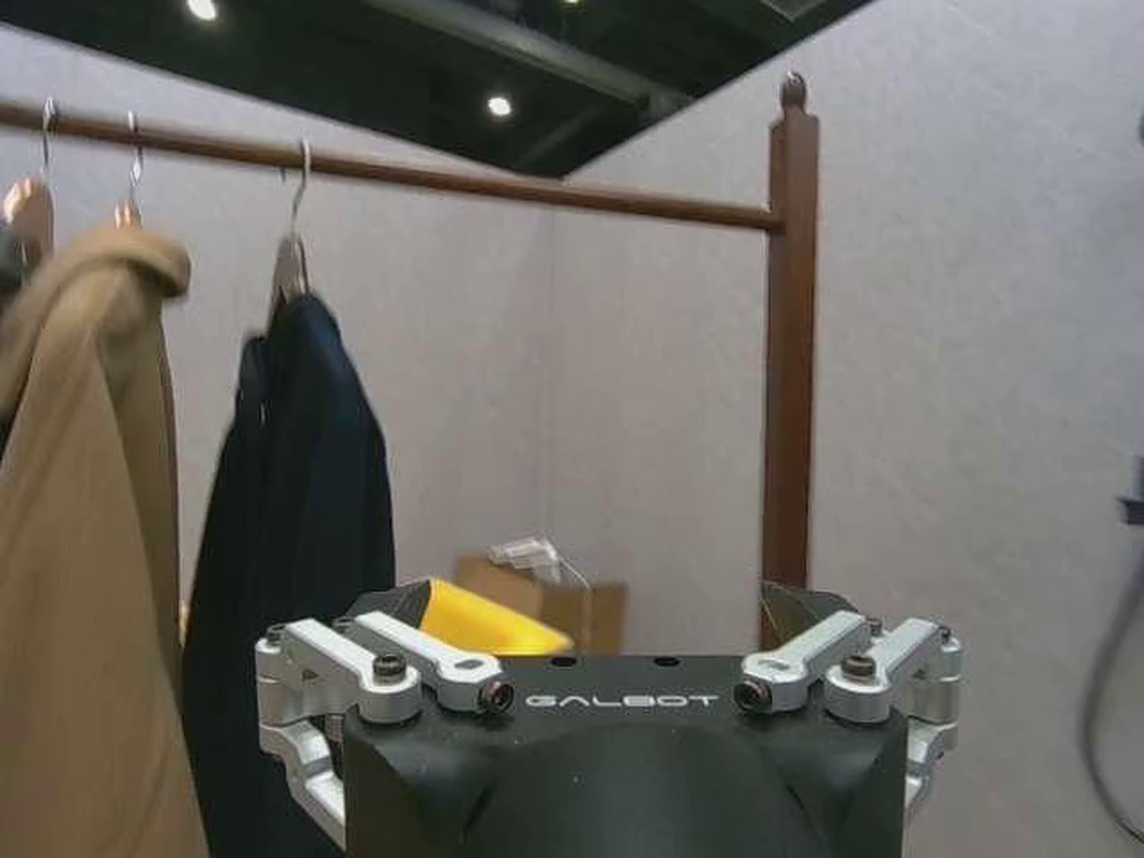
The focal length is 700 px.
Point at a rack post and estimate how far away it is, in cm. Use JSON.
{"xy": [792, 249], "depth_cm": 66.6}
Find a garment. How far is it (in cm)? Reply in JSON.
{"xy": [81, 606], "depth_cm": 34.3}
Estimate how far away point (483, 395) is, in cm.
237.1
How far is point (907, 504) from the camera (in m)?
1.37
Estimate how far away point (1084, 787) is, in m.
1.10
